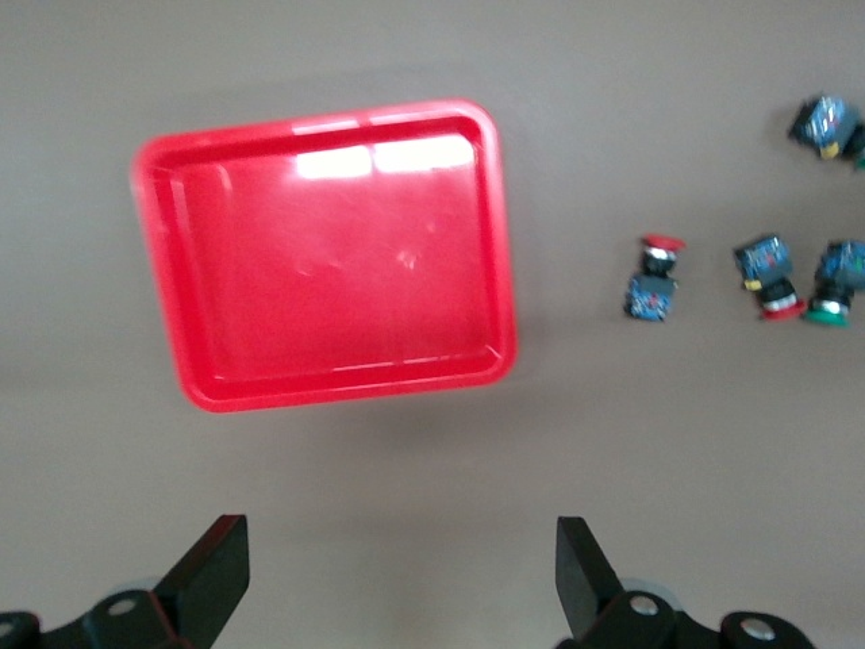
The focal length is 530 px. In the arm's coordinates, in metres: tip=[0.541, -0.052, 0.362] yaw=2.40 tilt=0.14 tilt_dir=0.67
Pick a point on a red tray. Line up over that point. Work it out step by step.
Red tray: at (329, 250)
Going straight down, the gripper lands at: (434, 308)
Error right in the image ≈ -0.101 m
Error up in the image ≈ 0.060 m
Image right, in the arm's axes = (cos(yaw), sin(yaw)) = (cos(2.40), sin(2.40)) = (-0.737, 0.675)
Image up, in the arm's axes = (-sin(yaw), cos(yaw)) = (-0.675, -0.737)
Move = error right * image right + error up * image up = -0.101 * (-0.737, 0.675) + 0.060 * (-0.675, -0.737) = (0.034, -0.112) m
Goal = tip + move = (0.541, -0.052) + (0.034, -0.112) = (0.575, -0.164) m
Length of the move = sqrt(0.034^2 + (-0.112)^2) = 0.117 m
Already lined up (within 0.02 m)? 0.117 >= 0.02, so no
